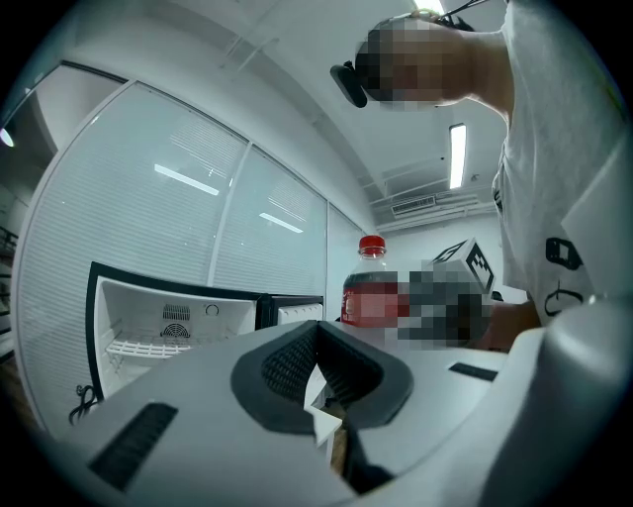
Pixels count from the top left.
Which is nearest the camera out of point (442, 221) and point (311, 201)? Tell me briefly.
Should be point (311, 201).

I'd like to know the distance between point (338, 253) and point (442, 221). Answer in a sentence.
It comes to 2.76m.

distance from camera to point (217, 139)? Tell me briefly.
0.77m from the camera.

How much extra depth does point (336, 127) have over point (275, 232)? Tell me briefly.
0.55m more distance.

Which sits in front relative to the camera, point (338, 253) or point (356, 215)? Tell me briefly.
Point (338, 253), I think.

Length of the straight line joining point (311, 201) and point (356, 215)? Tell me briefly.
~1.10m

